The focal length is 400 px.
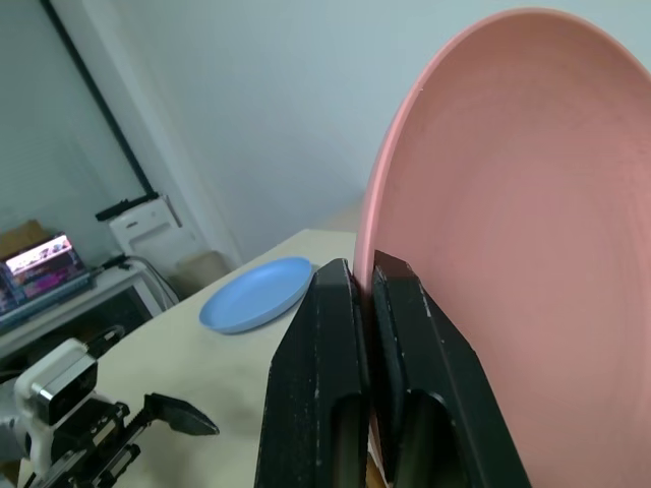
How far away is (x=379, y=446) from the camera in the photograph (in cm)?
7.4

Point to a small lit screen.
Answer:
(46,262)

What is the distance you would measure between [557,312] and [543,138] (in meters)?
0.06

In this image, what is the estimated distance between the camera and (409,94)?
92mm

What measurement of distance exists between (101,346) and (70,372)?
3.9 cm

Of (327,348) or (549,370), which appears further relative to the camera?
(549,370)

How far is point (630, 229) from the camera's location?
163 mm

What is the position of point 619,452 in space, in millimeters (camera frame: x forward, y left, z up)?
(135, -102, -71)

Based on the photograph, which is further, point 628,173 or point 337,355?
point 628,173

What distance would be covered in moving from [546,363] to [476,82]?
95 mm

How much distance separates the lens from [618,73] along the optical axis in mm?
149

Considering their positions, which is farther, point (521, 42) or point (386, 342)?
point (521, 42)

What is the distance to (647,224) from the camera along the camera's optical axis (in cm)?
16.5

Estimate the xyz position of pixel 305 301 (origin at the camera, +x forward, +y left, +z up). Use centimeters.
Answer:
(7.5, 0.3, -1.1)

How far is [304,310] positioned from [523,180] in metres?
0.11

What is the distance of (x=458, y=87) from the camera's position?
0.12 m

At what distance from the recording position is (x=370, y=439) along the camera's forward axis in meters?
0.08

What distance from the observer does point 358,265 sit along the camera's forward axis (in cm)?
8.3
